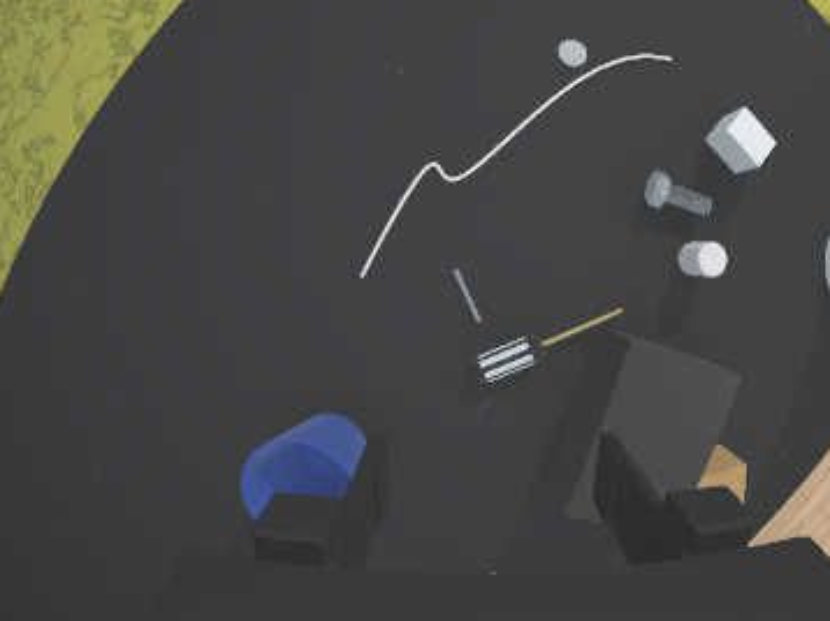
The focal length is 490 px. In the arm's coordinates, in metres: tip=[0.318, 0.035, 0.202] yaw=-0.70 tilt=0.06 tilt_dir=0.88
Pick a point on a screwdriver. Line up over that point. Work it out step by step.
Screwdriver: at (522, 353)
Spot straight below the gripper: (470, 330)
Gap right in the picture: about 0.038 m
Gap up in the picture: about -0.015 m
Picture right, in the arm's axes = (cos(yaw), sin(yaw)) = (cos(-0.70), sin(-0.70)) = (0.765, -0.644)
Picture up, in the arm's axes = (-sin(yaw), cos(yaw)) = (0.644, 0.765)
Move = gap right * picture right + gap up * picture up = 0.038 * (0.765, -0.644) + (-0.015) * (0.644, 0.765) = (0.019, -0.036) m
Target = tip + move = (0.318, 0.035) + (0.019, -0.036) = (0.337, -0.001) m
Length of the move = sqrt(0.019^2 + (-0.036)^2) = 0.041 m
Lined up to begin with (within 0.02 m)? 0.041 >= 0.02, so no
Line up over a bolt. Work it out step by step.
Bolt: at (675, 198)
Spot straight below the gripper: (470, 330)
Gap right in the picture: about 0.162 m
Gap up in the picture: about 0.106 m
Picture right, in the arm's axes = (cos(yaw), sin(yaw)) = (cos(-0.70), sin(-0.70)) = (0.765, -0.644)
Picture up, in the arm's axes = (-sin(yaw), cos(yaw)) = (0.644, 0.765)
Move = gap right * picture right + gap up * picture up = 0.162 * (0.765, -0.644) + 0.106 * (0.644, 0.765) = (0.192, -0.023) m
Target = tip + move = (0.318, 0.035) + (0.192, -0.023) = (0.510, 0.012) m
Length of the move = sqrt(0.192^2 + (-0.023)^2) = 0.193 m
Lined up to begin with (within 0.02 m)? 0.193 >= 0.02, so no
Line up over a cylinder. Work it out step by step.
Cylinder: at (703, 258)
Spot straight below the gripper: (470, 330)
Gap right in the picture: about 0.176 m
Gap up in the picture: about 0.059 m
Picture right, in the arm's axes = (cos(yaw), sin(yaw)) = (cos(-0.70), sin(-0.70)) = (0.765, -0.644)
Picture up, in the arm's axes = (-sin(yaw), cos(yaw)) = (0.644, 0.765)
Move = gap right * picture right + gap up * picture up = 0.176 * (0.765, -0.644) + 0.059 * (0.644, 0.765) = (0.173, -0.068) m
Target = tip + move = (0.318, 0.035) + (0.173, -0.068) = (0.491, -0.033) m
Length of the move = sqrt(0.173^2 + (-0.068)^2) = 0.186 m
Lined up to begin with (within 0.02 m)? 0.186 >= 0.02, so no
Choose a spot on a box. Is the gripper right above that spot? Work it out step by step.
Box: at (648, 418)
Spot straight below the gripper: (470, 330)
Gap right in the picture: about 0.124 m
Gap up in the picture: about -0.052 m
Picture right, in the arm's axes = (cos(yaw), sin(yaw)) = (cos(-0.70), sin(-0.70)) = (0.765, -0.644)
Picture up, in the arm's axes = (-sin(yaw), cos(yaw)) = (0.644, 0.765)
Move = gap right * picture right + gap up * picture up = 0.124 * (0.765, -0.644) + (-0.052) * (0.644, 0.765) = (0.061, -0.120) m
Target = tip + move = (0.318, 0.035) + (0.061, -0.120) = (0.379, -0.085) m
Length of the move = sqrt(0.061^2 + (-0.120)^2) = 0.135 m
Lined up (within 0.02 m)? 0.135 >= 0.02, so no
